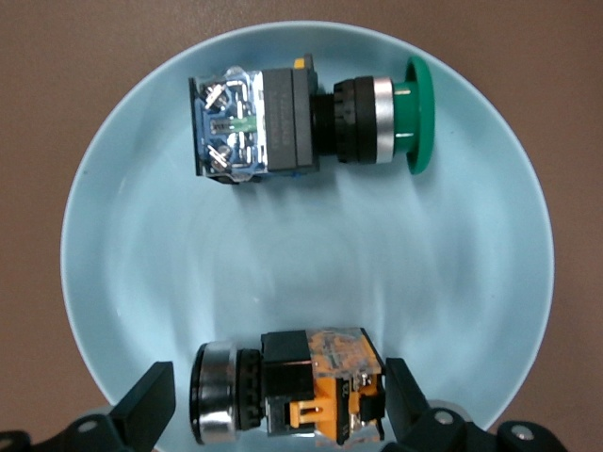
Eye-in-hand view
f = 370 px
(1) In a vertically flipped version of this photo, is the light blue plate at (x=141, y=264) on the left or right?
1: right
2: left
Solution: 2
(2) If the photo were rotated 180 degrees, which side would the light blue plate at (x=141, y=264) end up on, right or left?
1: left
2: right
Solution: 2
